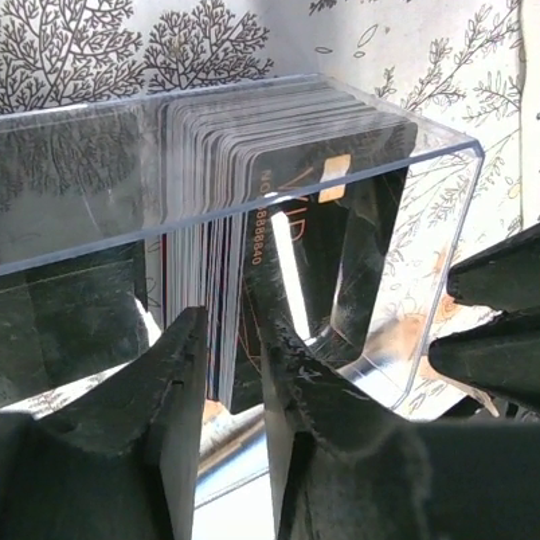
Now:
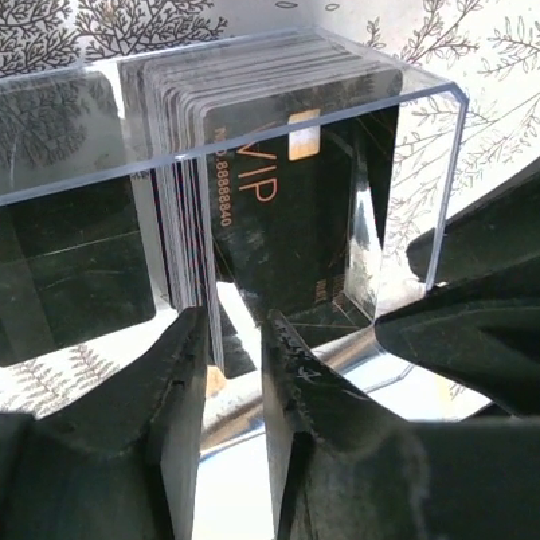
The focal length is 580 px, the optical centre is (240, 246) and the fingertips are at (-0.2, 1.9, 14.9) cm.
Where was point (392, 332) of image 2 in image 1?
[450, 354]
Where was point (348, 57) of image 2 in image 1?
[367, 107]
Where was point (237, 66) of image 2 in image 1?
[281, 108]
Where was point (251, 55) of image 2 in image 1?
[293, 97]
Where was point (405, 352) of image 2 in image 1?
[459, 372]
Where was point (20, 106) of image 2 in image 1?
[82, 133]
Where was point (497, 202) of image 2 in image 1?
out of view
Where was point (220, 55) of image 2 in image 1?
[265, 95]
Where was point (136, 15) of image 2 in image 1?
[198, 52]
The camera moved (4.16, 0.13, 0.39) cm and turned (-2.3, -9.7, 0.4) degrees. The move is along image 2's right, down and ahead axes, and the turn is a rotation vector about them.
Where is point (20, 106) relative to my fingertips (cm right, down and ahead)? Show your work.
Match in image 1: (82, 133)
Lens distortion: small
Corrected for the turn = (82, 133) rotated by (2.3, 9.7, -0.4) degrees = (182, 113)
Shift in x = 182 − 20 = 162 px
Pixels from centre = 182 − 240 = -58 px
Depth = (focal length × move right − pixels from centre × move ahead) / shift = (580 × 4.16 − (-58) × 0.39) / 162 = (2412.8 − (-22.62)) / 162 = 2435.42 / 162 = 15.0 cm
Right of the camera = (x − centre x) × depth / focal length = (20 − 240) × 15.0 / 580 = -5.7 cm
Down from the camera = (y − centre y) × depth / focal length = (106 − 246) × 15.0 / 580 = -3.6 cm
From the fingertips = (right, down, depth) − fingertips = (-5.7, -3.6, 15.0) − (-0.2, 1.9, 14.9) = (-5.5, -5.5, 0.1) cm
Between the fingers? no
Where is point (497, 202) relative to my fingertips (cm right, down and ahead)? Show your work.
Match in image 1: out of view, so can't triangulate
Depth by eye ≈ 14.1 cm
Right of the camera = (x − centre x) × depth / focal length = (497 − 240) × 14.1 / 580 = 6.2 cm
Down from the camera = (y − centre y) × depth / focal length = (202 − 246) × 14.1 / 580 = -1.1 cm
From the fingertips = (right, down, depth) − fingertips = (6.2, -1.1, 14.1) − (-0.2, 1.9, 14.9) = (6.4, -3.0, -0.8) cm
Between the fingers? no
